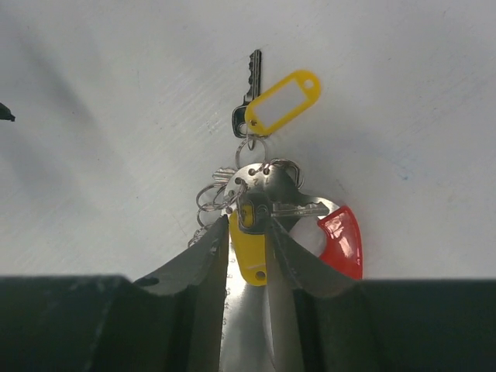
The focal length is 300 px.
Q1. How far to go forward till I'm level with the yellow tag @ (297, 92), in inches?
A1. 3.1 in

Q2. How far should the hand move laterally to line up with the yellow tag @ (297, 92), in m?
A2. right by 0.030 m

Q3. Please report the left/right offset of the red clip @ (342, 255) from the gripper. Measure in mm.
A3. right by 56 mm

